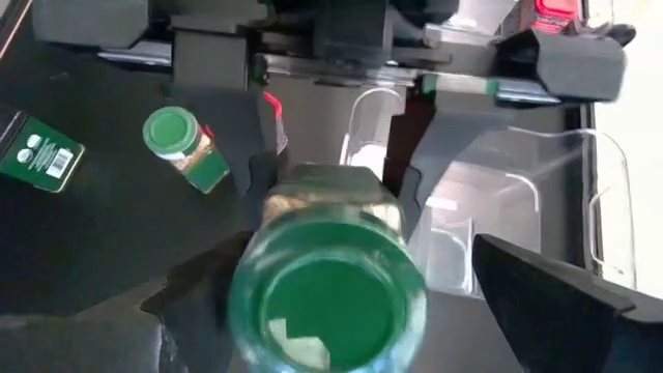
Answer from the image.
How far away is the green lid at x=326, y=305 from the hand's fingertips?
Answer: 4.0 cm
